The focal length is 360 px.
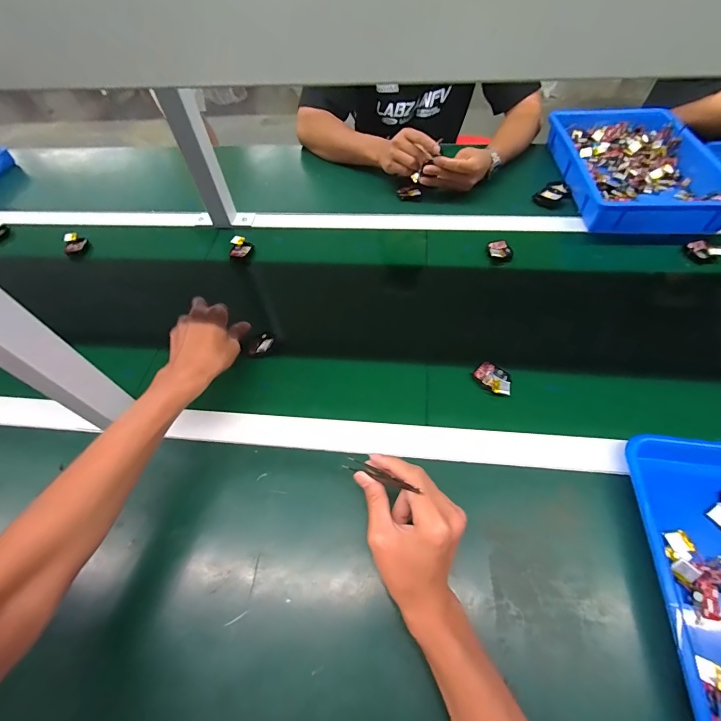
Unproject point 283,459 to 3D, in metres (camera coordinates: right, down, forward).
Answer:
(-0.094, 0.121, 0.437)

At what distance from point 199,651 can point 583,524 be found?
403mm

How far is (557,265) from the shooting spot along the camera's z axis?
0.599m

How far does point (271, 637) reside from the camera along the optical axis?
341mm

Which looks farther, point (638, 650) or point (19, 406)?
point (19, 406)

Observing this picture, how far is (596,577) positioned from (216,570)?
38.8 centimetres

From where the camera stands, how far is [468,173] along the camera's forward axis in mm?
668

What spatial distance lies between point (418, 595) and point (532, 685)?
0.140 m

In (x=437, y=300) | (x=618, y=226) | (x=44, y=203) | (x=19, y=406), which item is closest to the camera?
(x=618, y=226)

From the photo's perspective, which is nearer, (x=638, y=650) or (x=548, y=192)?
(x=638, y=650)

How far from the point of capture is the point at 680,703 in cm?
28.9

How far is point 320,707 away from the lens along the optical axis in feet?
1.015

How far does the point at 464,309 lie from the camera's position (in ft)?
4.272

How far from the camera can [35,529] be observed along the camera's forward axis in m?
0.284

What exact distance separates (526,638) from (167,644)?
0.339m

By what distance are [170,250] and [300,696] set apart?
0.787 meters

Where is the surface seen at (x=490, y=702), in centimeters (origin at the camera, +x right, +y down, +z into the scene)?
(10.0, 26.1, 27.4)

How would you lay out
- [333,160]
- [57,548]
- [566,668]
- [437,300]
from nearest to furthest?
[57,548] → [566,668] → [333,160] → [437,300]

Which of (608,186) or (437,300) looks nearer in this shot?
(608,186)

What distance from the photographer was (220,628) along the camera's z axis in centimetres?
34.5

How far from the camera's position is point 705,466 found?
40.2 cm

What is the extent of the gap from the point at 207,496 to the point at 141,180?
1.026m

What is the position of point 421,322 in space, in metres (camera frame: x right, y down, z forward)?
(0.232, -0.145, 1.360)
